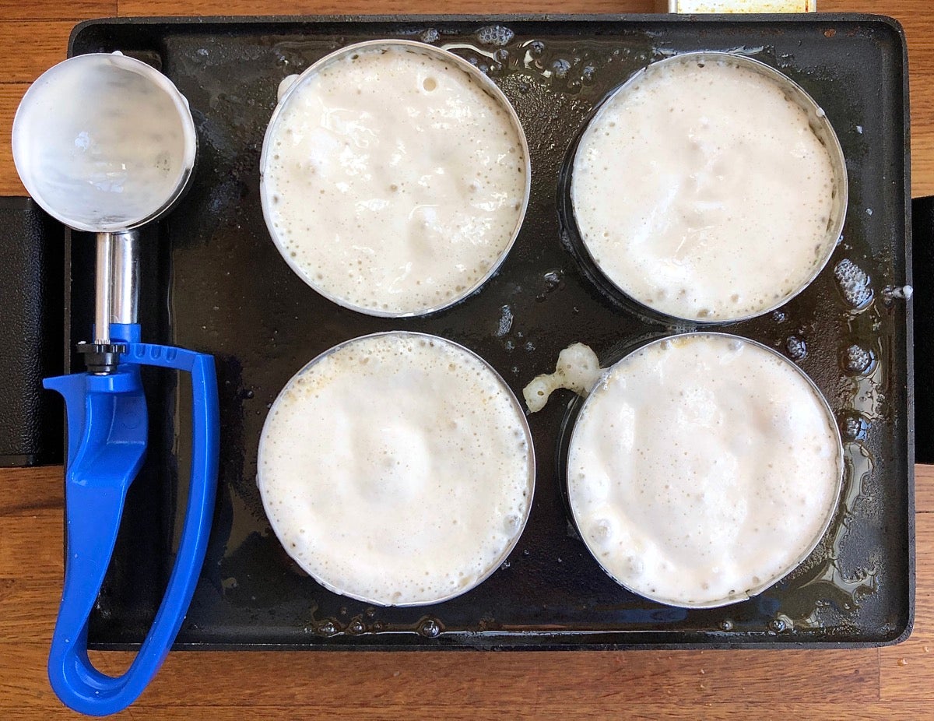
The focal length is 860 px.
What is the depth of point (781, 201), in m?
0.275
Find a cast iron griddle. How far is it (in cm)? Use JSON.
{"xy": [545, 316], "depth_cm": 29.5}
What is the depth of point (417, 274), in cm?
27.2
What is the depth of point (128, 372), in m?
0.276
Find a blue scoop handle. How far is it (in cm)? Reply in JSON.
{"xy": [101, 511], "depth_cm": 26.9}
